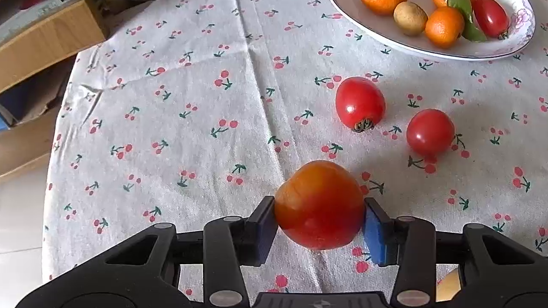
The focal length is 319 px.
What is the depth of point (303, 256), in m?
0.157
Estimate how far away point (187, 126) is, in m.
0.206
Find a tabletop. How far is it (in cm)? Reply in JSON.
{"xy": [195, 100], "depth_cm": 21.8}
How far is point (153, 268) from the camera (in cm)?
6.7
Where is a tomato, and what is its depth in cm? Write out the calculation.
Pixel: (320, 205)
Edge pixels: (289, 238), (354, 177)
Size in the image = √((354 − 289)² + (238 − 177)²) = 89 px
True size ≈ 3.8 cm
Depth = focal length × true size ÷ size in the image = 319 × 3.8 ÷ 89 = 13.6 cm
